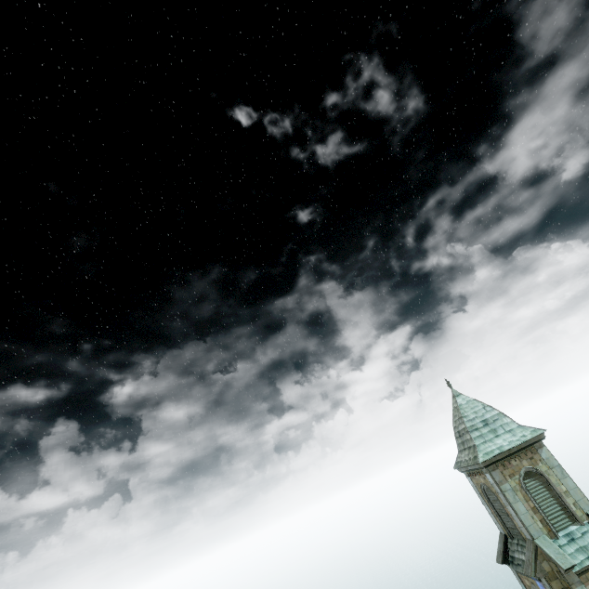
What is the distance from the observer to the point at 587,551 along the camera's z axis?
57.9ft

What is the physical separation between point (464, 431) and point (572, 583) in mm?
9421

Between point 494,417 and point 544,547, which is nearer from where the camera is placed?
point 544,547

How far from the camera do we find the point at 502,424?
23.2 m

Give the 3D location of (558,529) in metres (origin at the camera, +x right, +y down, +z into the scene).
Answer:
(18.15, 15.64, 18.97)

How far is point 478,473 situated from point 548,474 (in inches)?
173

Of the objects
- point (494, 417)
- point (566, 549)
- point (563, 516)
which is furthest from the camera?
point (494, 417)

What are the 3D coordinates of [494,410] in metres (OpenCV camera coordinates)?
(17.52, 9.79, 24.14)

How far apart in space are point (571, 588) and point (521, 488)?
5.06m

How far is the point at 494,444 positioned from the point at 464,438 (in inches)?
105

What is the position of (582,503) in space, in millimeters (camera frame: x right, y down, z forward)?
(20182, 14336, 19411)

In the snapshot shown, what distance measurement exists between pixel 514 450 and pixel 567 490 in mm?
3597

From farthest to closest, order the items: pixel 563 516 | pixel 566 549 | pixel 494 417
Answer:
1. pixel 494 417
2. pixel 563 516
3. pixel 566 549

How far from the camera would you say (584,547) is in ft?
58.5

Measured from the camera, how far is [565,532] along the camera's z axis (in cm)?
1878

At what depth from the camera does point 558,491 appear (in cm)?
1991

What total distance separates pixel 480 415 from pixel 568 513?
285 inches

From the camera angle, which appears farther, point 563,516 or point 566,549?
point 563,516

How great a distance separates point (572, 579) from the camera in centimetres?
1706

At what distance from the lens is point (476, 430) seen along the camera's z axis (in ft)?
76.5

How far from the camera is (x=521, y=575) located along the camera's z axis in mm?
20564

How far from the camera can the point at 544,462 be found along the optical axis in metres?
21.0
